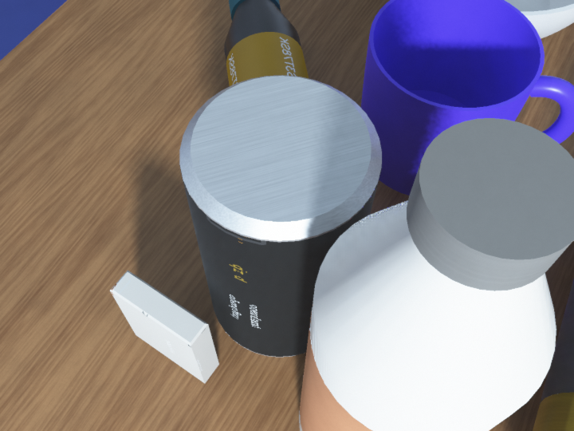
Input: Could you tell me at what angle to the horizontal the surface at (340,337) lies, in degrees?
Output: 65 degrees
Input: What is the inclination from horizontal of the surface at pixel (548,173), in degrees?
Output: 0 degrees
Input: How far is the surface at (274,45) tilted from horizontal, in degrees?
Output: 11 degrees
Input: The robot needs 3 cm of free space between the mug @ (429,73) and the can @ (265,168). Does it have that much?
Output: yes
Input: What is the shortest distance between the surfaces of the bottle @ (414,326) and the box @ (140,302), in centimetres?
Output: 4 cm
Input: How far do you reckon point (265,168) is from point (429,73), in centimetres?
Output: 19 cm
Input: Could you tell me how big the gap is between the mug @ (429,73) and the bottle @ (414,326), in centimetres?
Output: 9 cm
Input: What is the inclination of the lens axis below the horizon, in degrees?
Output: 60 degrees
